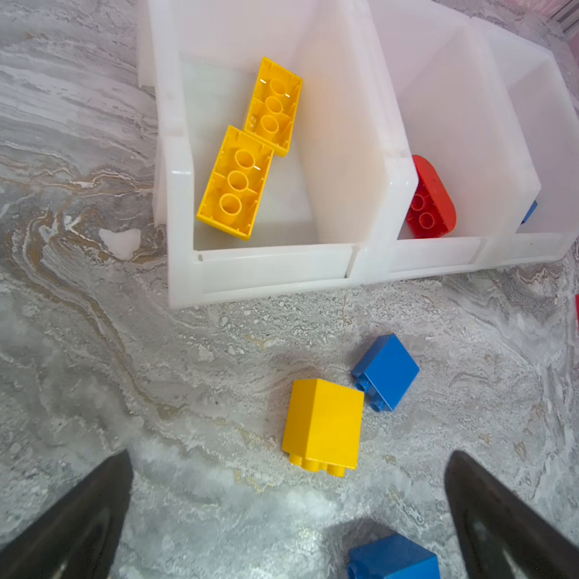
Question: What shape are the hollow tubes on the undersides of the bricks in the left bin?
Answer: Round, like short cylinders

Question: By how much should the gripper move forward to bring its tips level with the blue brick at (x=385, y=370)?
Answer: 10.9 cm

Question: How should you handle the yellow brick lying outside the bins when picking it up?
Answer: Grip it firmly by opposite sides

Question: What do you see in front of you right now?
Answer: Yellow, red and blue toy bricks are spread between white open bins and a grey marbled surface, with two dark gripper fingers at the bottom of the view.

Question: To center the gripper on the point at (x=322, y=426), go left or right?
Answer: Right

